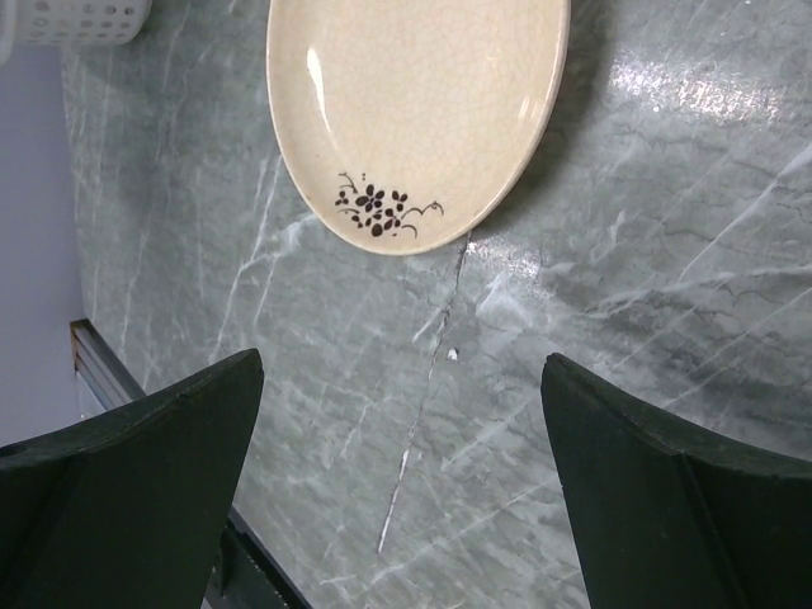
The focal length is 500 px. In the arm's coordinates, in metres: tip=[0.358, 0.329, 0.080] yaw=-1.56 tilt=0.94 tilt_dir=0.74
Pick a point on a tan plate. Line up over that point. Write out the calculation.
Tan plate: at (412, 104)
Spot straight below the gripper: (514, 321)
Error right in the picture ≈ -0.046 m
Error up in the picture ≈ 0.084 m
Picture right, in the arm's axes = (cos(yaw), sin(yaw)) = (cos(-1.56), sin(-1.56)) = (0.011, -1.000)
Picture up, in the arm's axes = (-sin(yaw), cos(yaw)) = (1.000, 0.011)
Move = error right * picture right + error up * picture up = -0.046 * (0.011, -1.000) + 0.084 * (1.000, 0.011) = (0.083, 0.047) m
New position = tip + move = (0.358, 0.329) + (0.083, 0.047) = (0.441, 0.376) m
Length of the move = sqrt(0.083^2 + 0.047^2) = 0.095 m
Lined up before moving (within 0.02 m)? 0.095 >= 0.02, so no
